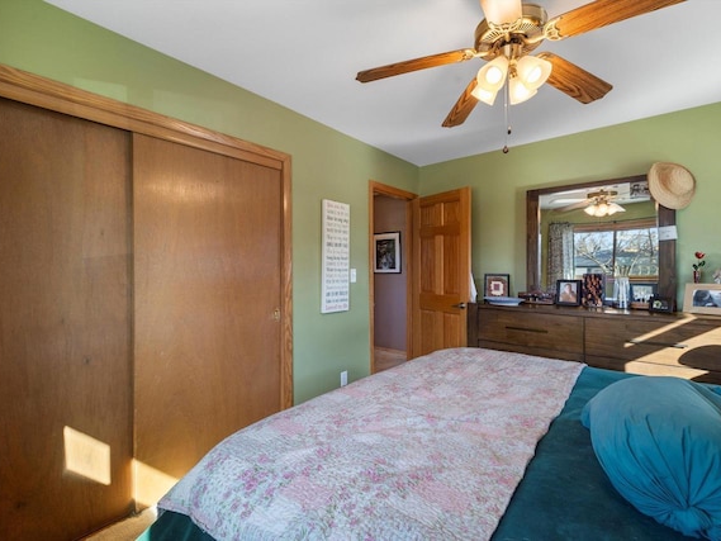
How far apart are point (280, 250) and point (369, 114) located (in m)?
1.24

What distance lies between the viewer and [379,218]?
505 cm

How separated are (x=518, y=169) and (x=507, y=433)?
288cm

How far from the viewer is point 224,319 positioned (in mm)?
2163

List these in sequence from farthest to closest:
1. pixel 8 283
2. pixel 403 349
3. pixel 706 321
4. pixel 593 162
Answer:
1. pixel 403 349
2. pixel 593 162
3. pixel 706 321
4. pixel 8 283

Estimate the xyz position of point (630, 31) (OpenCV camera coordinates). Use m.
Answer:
(1.35, -1.20, 1.69)

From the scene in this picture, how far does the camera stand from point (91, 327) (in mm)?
1699

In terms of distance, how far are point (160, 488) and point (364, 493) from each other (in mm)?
1722

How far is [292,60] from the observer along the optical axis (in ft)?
6.40

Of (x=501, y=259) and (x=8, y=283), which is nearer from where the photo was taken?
(x=8, y=283)

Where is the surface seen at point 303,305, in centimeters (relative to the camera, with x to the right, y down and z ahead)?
(-43, 27, 263)

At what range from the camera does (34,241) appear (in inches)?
60.8

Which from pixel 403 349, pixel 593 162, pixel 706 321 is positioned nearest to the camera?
pixel 706 321

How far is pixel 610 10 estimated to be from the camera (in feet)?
3.86

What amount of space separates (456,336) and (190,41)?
118 inches

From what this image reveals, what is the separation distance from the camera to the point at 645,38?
174cm

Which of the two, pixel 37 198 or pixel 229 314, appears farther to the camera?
pixel 229 314

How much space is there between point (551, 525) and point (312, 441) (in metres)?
0.62

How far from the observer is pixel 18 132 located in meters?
1.51

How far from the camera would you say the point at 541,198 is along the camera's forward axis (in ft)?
10.2

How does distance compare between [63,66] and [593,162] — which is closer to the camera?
[63,66]

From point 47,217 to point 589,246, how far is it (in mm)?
3594

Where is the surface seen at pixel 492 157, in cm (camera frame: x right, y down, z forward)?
(133, -113, 343)
